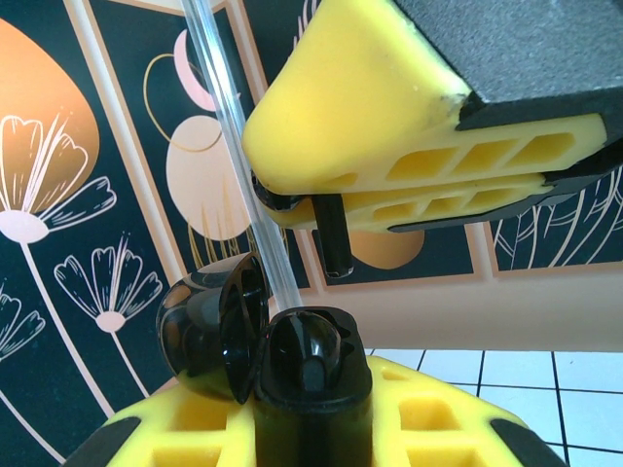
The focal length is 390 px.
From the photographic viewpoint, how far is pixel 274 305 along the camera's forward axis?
88.9 centimetres

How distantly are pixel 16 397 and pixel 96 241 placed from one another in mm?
213

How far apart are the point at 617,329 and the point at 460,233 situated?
282 millimetres

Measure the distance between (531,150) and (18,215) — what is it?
0.568 metres

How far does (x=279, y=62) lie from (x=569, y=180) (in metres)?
0.737

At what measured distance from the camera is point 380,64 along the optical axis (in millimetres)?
61

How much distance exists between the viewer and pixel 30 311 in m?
0.470

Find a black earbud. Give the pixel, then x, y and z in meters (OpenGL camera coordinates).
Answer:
(333,238), at (0.005, -0.001, -0.081)

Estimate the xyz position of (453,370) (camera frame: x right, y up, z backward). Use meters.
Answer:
(0.234, -0.220, -0.625)

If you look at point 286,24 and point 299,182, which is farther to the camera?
point 286,24

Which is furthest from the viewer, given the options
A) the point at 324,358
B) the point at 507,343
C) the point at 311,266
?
the point at 311,266

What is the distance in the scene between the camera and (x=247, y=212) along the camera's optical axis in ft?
2.783

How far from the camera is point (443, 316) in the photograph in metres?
0.747

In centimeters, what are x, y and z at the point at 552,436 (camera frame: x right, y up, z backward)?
(29.0, -24.0, -45.5)

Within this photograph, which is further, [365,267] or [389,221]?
[365,267]

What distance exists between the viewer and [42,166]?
1.650 ft

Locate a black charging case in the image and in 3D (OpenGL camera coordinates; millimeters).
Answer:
[311, 362], at (0, -20, -62)

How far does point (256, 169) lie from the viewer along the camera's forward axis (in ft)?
0.235

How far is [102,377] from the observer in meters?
0.532
